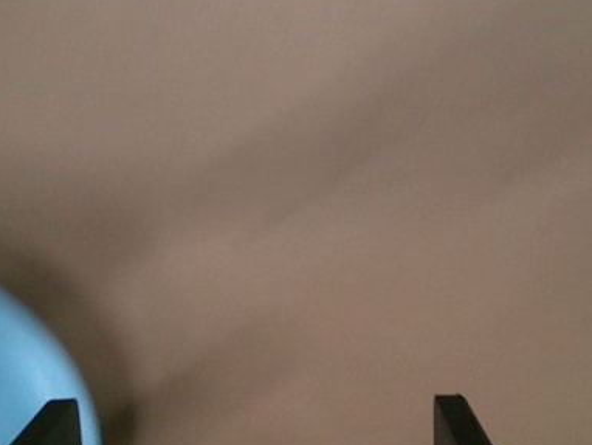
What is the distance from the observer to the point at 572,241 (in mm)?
318

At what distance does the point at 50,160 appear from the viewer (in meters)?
0.24

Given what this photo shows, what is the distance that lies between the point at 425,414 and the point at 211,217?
6.32 inches

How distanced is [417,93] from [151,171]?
0.12 m

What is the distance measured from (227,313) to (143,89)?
108 millimetres

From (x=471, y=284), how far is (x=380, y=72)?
120 mm

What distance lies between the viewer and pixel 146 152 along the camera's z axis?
0.820ft

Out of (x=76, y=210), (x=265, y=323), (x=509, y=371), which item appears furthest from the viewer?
(x=509, y=371)

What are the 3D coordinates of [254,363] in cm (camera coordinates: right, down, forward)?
(-2.0, 6.7, 29.2)

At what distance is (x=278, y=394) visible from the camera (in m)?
0.30

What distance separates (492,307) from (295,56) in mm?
167

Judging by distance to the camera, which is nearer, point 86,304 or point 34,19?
point 34,19

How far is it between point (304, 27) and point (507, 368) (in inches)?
8.34

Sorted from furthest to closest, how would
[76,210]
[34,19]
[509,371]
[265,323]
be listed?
[509,371]
[265,323]
[76,210]
[34,19]

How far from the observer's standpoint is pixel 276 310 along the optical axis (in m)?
0.29

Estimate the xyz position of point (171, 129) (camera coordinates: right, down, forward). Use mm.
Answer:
(-52, -39, 250)

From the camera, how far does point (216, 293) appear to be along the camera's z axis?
277 millimetres

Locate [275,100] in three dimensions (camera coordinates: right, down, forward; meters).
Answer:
(-0.009, -0.053, 0.257)

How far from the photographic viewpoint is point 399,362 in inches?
12.30

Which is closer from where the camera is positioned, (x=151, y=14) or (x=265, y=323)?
(x=151, y=14)

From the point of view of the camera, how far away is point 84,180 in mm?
247

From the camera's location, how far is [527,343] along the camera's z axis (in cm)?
32.9
